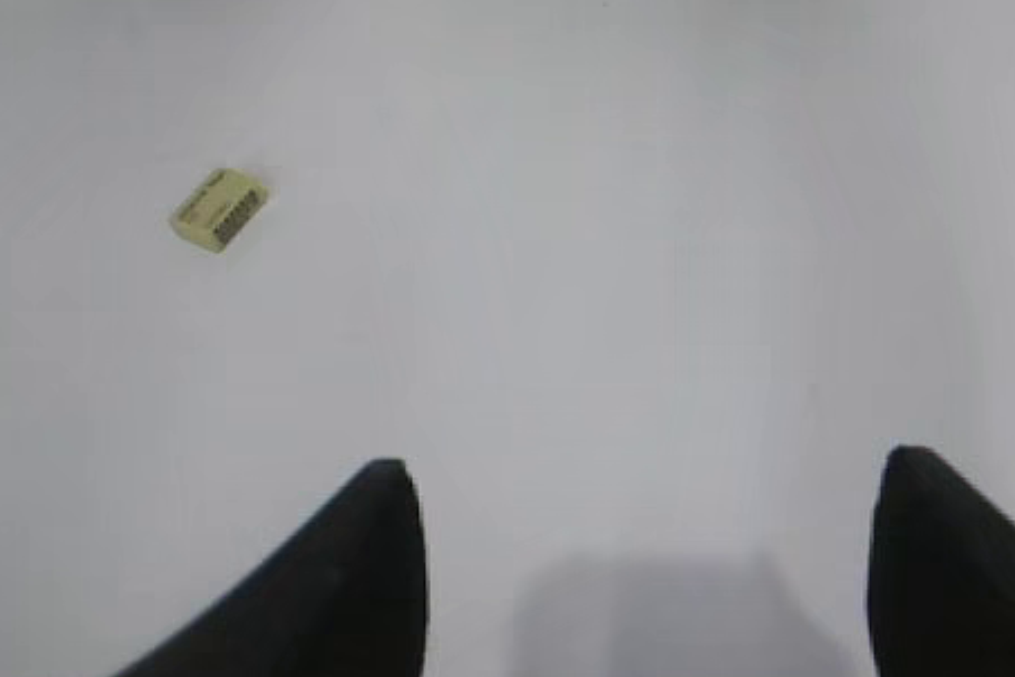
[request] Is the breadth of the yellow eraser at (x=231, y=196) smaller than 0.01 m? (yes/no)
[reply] no
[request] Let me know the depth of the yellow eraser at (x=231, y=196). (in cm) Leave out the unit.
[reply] 42.4
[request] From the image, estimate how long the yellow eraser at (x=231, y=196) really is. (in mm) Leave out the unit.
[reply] 32
